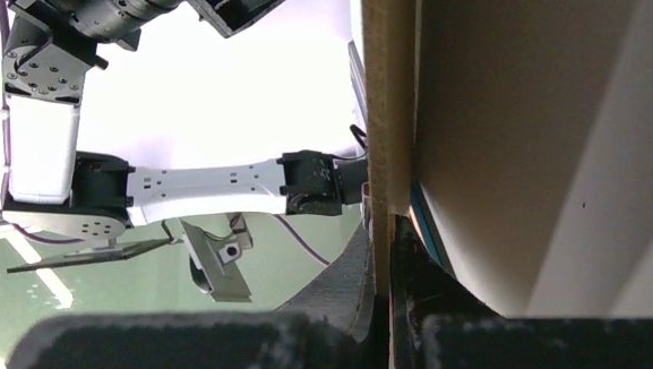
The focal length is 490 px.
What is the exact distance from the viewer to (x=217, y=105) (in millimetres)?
968

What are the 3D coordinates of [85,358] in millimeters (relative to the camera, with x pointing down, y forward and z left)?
(12, 35, 16)

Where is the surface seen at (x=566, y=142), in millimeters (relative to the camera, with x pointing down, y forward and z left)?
(-18, 197, -103)

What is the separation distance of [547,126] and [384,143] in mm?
152

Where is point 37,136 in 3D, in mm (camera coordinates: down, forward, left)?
(-47, 499, 273)

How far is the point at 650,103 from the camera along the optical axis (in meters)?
0.14

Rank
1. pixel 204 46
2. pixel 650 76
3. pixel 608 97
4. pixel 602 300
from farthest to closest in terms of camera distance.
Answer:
1. pixel 204 46
2. pixel 602 300
3. pixel 608 97
4. pixel 650 76

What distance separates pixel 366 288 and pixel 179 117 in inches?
37.23

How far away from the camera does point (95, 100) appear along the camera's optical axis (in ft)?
3.04

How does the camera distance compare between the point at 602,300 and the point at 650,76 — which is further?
the point at 602,300

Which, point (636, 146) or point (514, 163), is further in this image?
point (514, 163)

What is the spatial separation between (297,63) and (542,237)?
0.75m

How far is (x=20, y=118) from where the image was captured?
1.569ft

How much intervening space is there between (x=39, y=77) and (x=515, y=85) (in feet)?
1.29

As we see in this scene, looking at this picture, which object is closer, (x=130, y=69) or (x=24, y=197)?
(x=24, y=197)

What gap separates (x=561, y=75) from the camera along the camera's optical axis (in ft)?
0.63

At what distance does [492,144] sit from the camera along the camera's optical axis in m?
0.28

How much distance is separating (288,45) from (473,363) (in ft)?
2.97

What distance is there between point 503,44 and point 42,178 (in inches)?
19.41

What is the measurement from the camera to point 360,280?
0.303ft

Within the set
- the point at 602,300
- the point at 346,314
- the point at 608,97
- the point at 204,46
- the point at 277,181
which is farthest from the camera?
the point at 204,46

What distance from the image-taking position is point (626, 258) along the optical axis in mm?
168

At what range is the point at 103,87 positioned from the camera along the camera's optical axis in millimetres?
910
